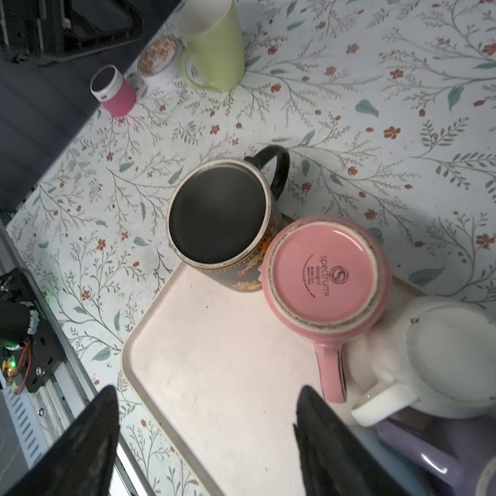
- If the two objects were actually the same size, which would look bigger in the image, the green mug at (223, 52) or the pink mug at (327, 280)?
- the pink mug
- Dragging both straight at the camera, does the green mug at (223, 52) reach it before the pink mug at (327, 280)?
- no
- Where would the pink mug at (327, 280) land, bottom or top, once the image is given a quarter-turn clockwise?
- bottom
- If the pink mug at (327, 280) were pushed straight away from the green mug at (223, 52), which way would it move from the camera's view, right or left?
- right
